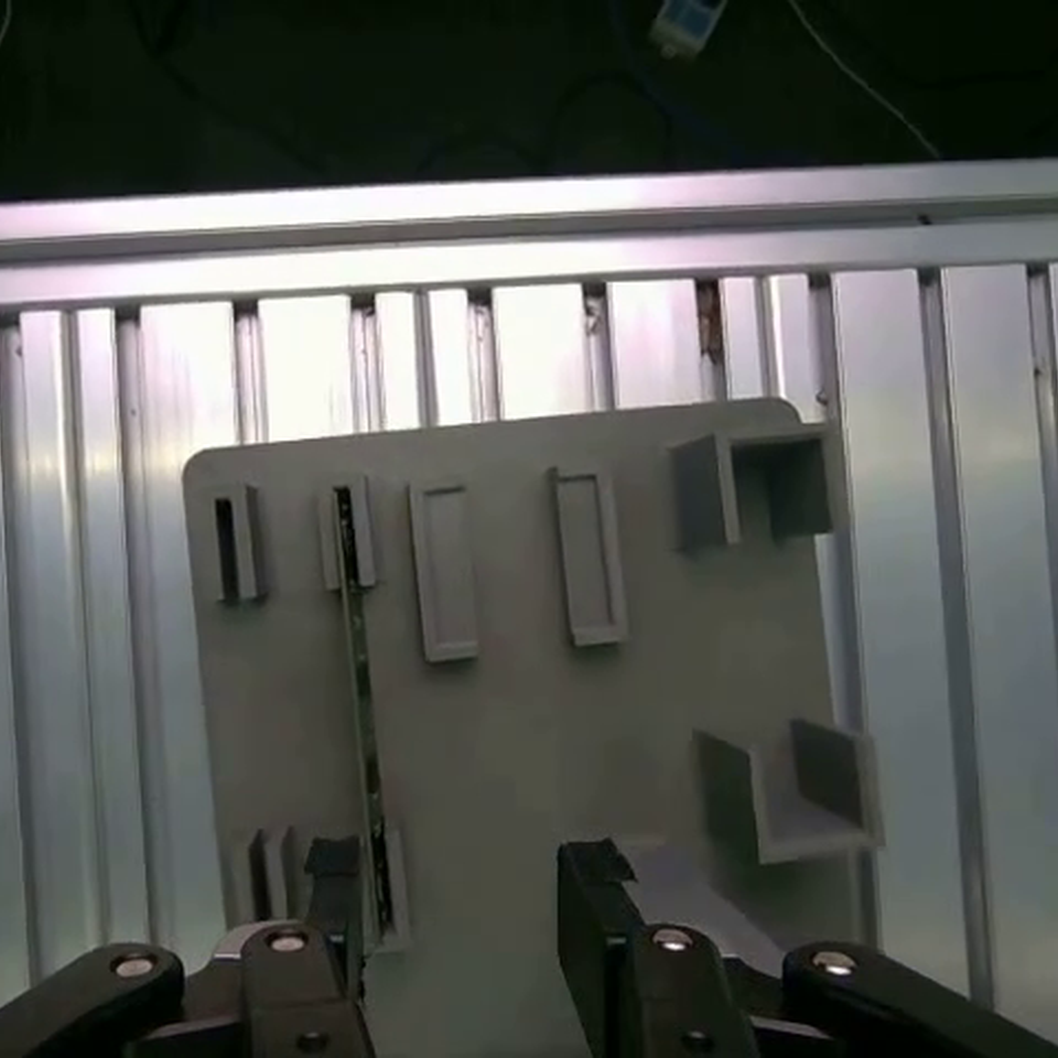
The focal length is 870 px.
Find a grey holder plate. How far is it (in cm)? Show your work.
Pixel: (602, 627)
Opposite edges: (215, 769), (829, 708)
Span in pixels = sqrt((829 - 215)**2 + (769 - 708)**2) = 617 px
Physical span ~ 20.5 cm
Depth = focal length * physical span / span in pixels = 870 * 20.5 / 617 = 28.9 cm
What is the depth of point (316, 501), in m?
0.286
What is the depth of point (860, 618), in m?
0.301
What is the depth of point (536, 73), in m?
1.134
